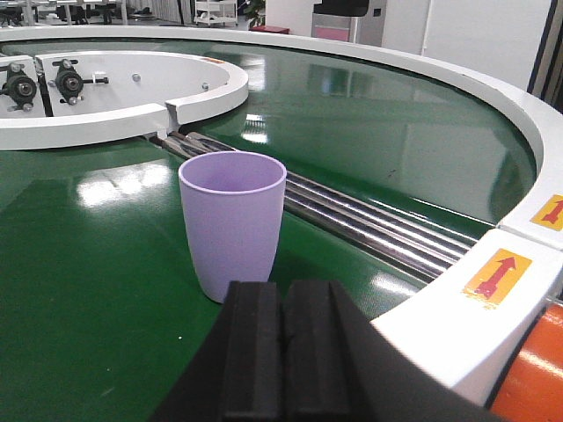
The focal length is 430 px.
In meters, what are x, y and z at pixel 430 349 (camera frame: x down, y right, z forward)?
(0.086, 0.084, 0.241)

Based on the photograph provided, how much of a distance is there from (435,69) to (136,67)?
743 millimetres

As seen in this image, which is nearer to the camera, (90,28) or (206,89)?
(206,89)

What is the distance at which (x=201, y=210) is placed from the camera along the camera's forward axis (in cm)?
28.2

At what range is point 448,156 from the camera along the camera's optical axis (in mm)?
626

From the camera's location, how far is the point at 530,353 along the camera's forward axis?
10.89 inches

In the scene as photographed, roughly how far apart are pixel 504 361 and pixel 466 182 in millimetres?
316

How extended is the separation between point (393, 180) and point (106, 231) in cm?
33.9

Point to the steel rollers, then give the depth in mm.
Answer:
(369,221), 458 mm

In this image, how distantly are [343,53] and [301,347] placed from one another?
137.3cm

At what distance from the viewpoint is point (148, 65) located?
108.7 centimetres

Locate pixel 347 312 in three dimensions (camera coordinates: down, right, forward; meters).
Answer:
(0.027, 0.015, 0.099)

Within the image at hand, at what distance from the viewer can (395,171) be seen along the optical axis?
57.1 centimetres

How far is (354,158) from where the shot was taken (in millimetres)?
608

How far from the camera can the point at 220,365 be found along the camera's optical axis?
0.083m

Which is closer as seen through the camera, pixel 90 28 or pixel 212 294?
pixel 212 294

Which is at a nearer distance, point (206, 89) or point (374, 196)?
point (374, 196)

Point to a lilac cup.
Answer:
[233, 222]

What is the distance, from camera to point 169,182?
0.523m
